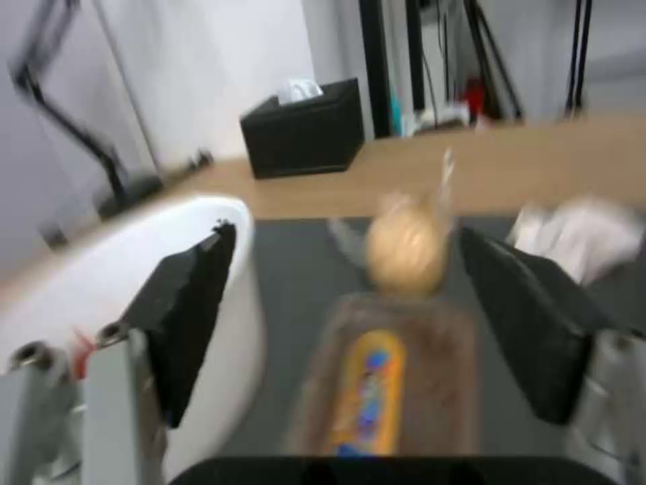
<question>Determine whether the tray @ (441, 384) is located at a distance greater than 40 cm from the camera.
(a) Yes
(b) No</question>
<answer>(b) No</answer>
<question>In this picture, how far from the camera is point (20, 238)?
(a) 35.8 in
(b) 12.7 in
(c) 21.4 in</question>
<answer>(a) 35.8 in</answer>
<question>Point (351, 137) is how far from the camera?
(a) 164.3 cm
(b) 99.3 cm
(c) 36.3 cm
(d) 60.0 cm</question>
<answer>(d) 60.0 cm</answer>
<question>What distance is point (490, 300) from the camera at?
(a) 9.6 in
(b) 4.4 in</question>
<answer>(b) 4.4 in</answer>
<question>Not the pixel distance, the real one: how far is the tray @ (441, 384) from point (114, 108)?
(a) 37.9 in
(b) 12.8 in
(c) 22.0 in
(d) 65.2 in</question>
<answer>(a) 37.9 in</answer>
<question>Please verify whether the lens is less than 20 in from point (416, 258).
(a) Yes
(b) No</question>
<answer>(a) Yes</answer>
